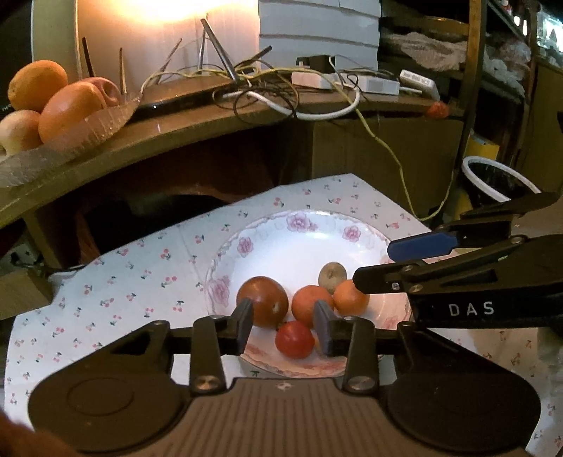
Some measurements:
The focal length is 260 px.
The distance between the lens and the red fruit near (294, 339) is 17.9 cm.
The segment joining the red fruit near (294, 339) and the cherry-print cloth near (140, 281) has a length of 18.4 cm.
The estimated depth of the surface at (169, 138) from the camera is 24.5 cm.
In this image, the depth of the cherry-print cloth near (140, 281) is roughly 25.6 cm.
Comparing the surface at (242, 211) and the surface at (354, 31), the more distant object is the surface at (354, 31).
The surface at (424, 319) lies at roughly 10.5 cm from the camera.
